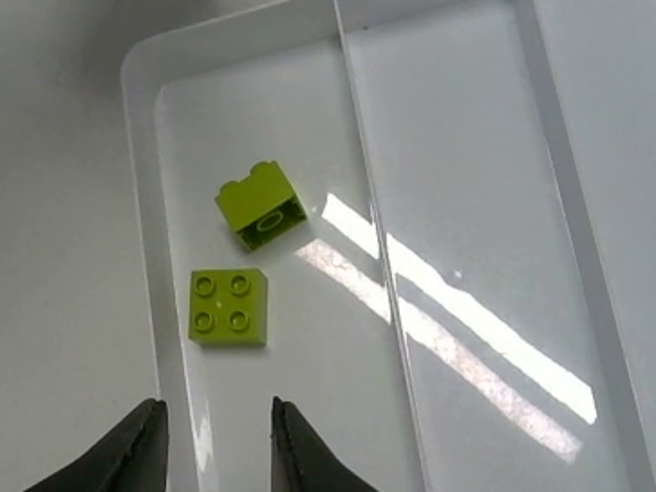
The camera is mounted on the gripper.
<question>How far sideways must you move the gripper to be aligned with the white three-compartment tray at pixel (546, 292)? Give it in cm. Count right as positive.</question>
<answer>13.2</answer>
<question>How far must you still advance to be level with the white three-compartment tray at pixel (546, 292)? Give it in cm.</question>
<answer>12.5</answer>
